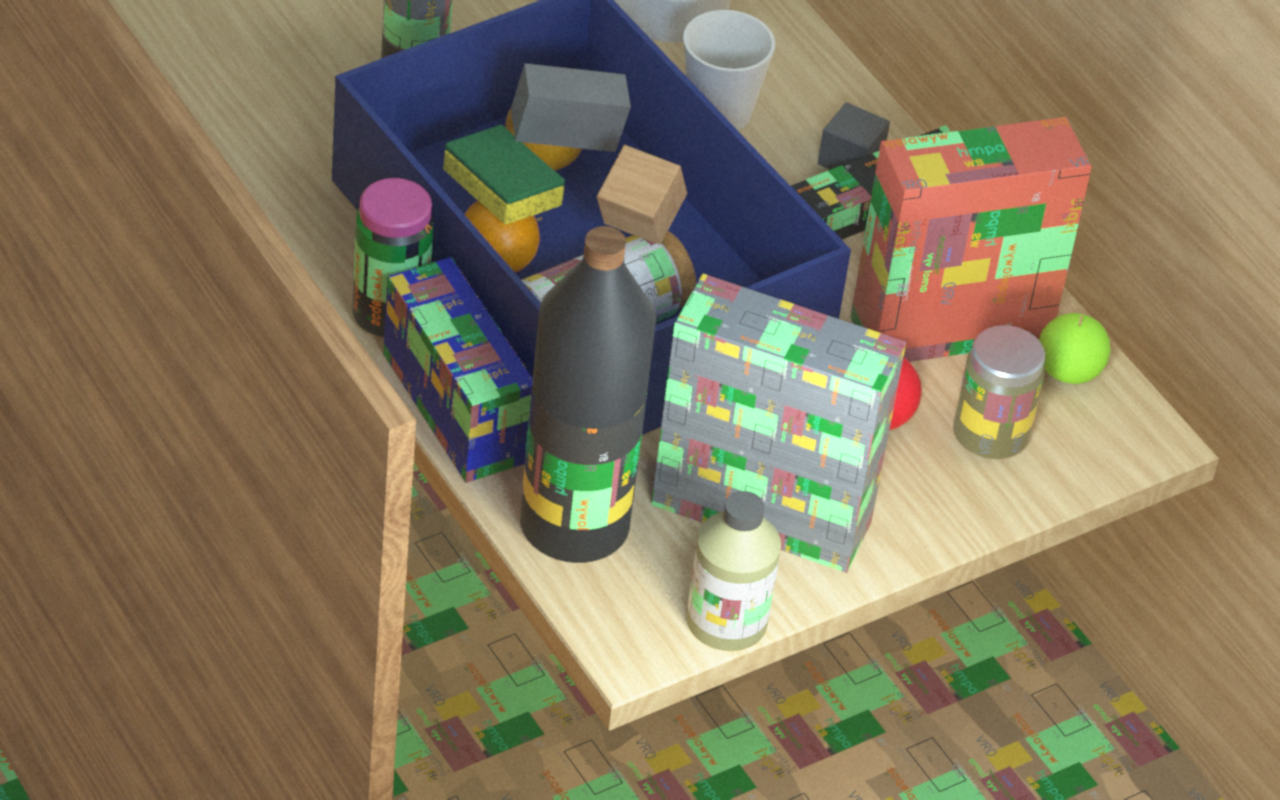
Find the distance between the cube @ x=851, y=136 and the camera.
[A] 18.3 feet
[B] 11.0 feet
[B]
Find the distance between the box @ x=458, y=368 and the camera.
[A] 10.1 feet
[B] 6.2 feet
[A]
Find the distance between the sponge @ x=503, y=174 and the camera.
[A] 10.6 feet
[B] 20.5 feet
[A]
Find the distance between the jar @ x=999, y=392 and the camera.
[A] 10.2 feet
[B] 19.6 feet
[A]
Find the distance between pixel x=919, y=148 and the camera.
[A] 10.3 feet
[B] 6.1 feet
[A]
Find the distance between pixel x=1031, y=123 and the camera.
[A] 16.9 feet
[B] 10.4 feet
[B]
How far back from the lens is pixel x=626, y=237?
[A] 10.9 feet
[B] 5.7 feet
[A]
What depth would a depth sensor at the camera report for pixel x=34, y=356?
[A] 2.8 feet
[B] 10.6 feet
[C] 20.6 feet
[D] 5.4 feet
[B]
